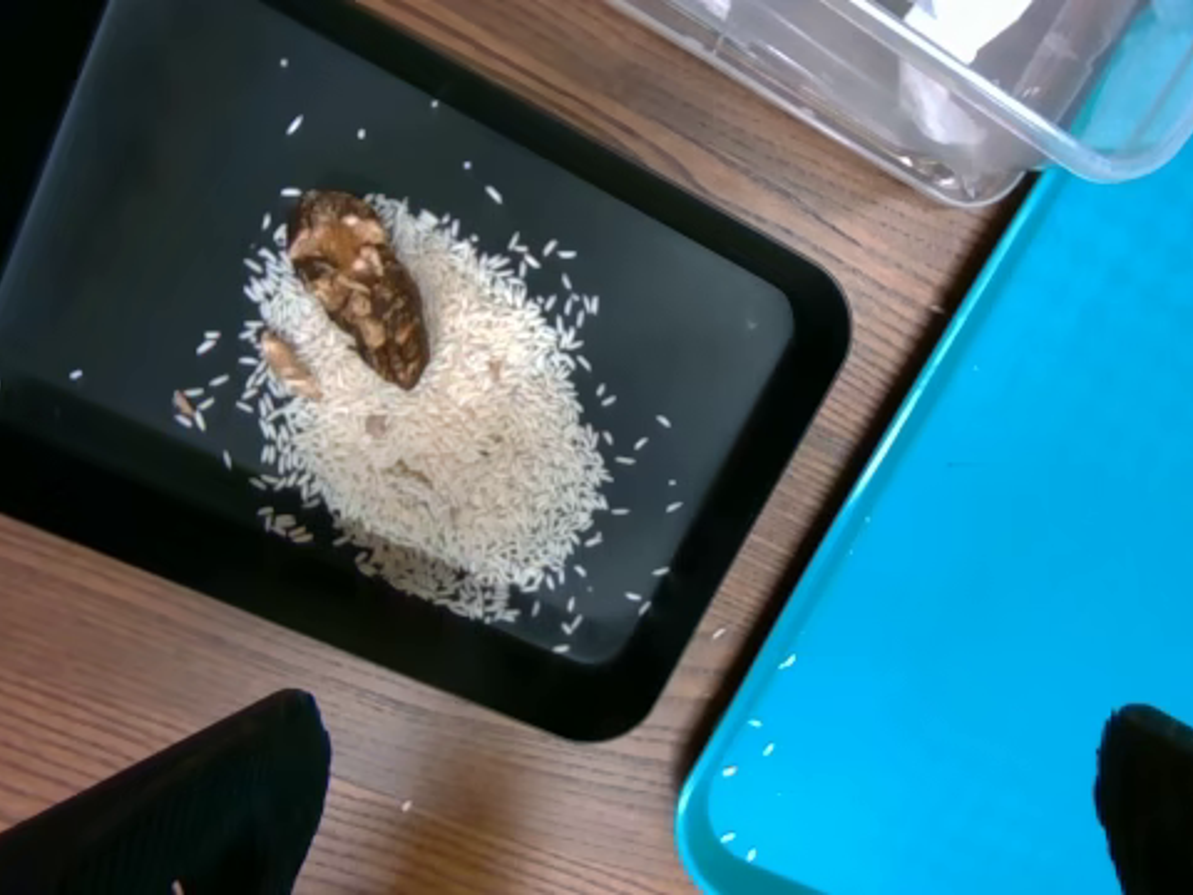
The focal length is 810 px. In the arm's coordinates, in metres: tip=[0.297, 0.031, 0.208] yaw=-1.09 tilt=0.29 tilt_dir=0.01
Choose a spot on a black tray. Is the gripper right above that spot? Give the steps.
Black tray: pixel (108, 150)
Where the gripper would land: (637, 429)
Offset right in the image ≈ -0.170 m
Offset up in the image ≈ 0.096 m
Image right, in the arm's axes = (cos(yaw), sin(yaw)) = (cos(-1.09), sin(-1.09)) = (0.462, -0.887)
Image up, in the arm's axes = (-sin(yaw), cos(yaw)) = (0.887, 0.462)
Move = offset right × image right + offset up × image up = -0.170 × (0.462, -0.887) + 0.096 × (0.887, 0.462) = (0.007, 0.195) m
Target = tip + move = (0.297, 0.031) + (0.007, 0.195) = (0.304, 0.226) m
Distance to move = √(0.007² + 0.195²) = 0.195 m
Lined up (within 0.02 m)? 0.195 ≥ 0.02, so no
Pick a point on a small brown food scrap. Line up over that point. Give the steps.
Small brown food scrap: pixel (351, 272)
Where the gripper would land: (637, 429)
Offset right in the image ≈ -0.091 m
Offset up in the image ≈ 0.057 m
Image right, in the arm's axes = (cos(yaw), sin(yaw)) = (cos(-1.09), sin(-1.09)) = (0.462, -0.887)
Image up, in the arm's axes = (-sin(yaw), cos(yaw)) = (0.887, 0.462)
Move = offset right × image right + offset up × image up = -0.091 × (0.462, -0.887) + 0.057 × (0.887, 0.462) = (0.009, 0.107) m
Target = tip + move = (0.297, 0.031) + (0.009, 0.107) = (0.306, 0.138) m
Distance to move = √(0.009² + 0.107²) = 0.107 m
Already lined up (within 0.02 m)? 0.107 ≥ 0.02, so no
